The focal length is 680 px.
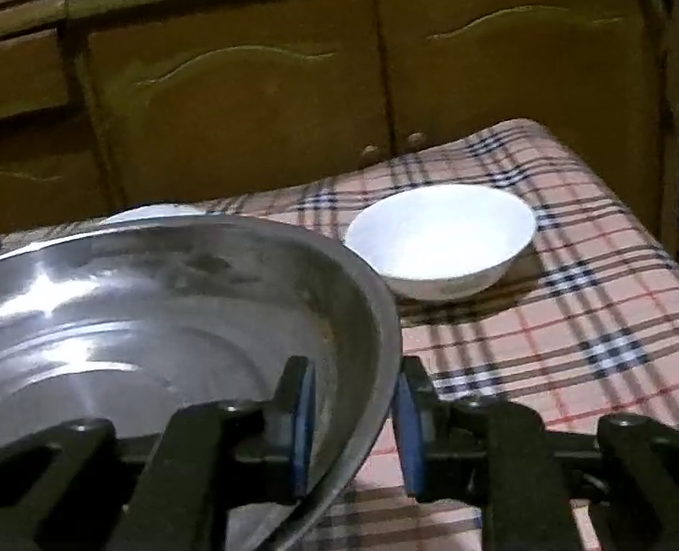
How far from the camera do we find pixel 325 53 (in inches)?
30.98

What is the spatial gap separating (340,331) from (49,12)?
758mm

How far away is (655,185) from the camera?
881mm

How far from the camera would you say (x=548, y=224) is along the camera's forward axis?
590 millimetres

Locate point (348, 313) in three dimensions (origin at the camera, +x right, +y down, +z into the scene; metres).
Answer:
(0.002, 0.010, 0.173)

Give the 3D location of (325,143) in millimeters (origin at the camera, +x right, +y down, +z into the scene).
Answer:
(-17, -163, 841)

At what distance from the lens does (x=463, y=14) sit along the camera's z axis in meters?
0.76

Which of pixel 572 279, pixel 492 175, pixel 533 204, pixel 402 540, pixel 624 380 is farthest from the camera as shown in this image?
pixel 492 175

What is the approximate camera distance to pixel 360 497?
1.208 ft

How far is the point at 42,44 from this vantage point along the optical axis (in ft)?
2.49

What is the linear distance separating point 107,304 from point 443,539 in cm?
21.4

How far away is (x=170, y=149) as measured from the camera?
2.779ft

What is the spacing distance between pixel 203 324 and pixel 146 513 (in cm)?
14.6

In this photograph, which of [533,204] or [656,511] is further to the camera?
[533,204]

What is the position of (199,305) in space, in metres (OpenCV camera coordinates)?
(-0.045, 0.010, 0.216)

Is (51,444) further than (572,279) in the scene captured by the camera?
No

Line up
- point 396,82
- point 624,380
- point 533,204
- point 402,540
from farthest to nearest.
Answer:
point 396,82 → point 533,204 → point 624,380 → point 402,540

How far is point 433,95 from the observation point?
31.85 inches

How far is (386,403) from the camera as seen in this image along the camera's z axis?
128 millimetres

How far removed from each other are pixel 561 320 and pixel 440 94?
42.1cm

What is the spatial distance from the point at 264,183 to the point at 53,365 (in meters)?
0.67

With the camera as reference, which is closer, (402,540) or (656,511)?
(656,511)

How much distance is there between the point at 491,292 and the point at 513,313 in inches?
1.39
